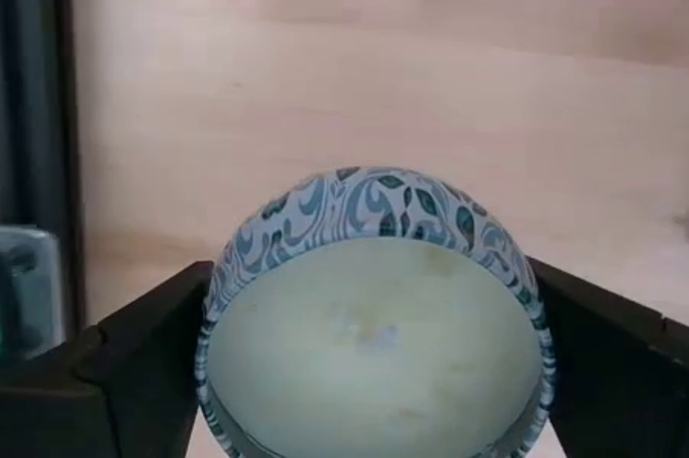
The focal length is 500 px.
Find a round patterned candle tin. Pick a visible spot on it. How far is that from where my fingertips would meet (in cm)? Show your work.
Where the fingertips would meet: pixel (355, 276), depth ~ 11.0 cm
Round patterned candle tin: pixel (375, 322), depth ~ 8.4 cm
Ahead = object depth - fingertip depth = 8.4 - 11.0 = -2.6 cm
Right of the fingertips ~ 0.1 cm
Down from the fingertips ~ 0.4 cm
Distance = sqrt(ahead**2 + right**2 + down**2) = sqrt((-2.6)**2 + 0.1**2 + 0.4**2) = 2.6 cm
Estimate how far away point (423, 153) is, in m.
0.187
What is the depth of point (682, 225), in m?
0.196
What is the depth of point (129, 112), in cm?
18.3
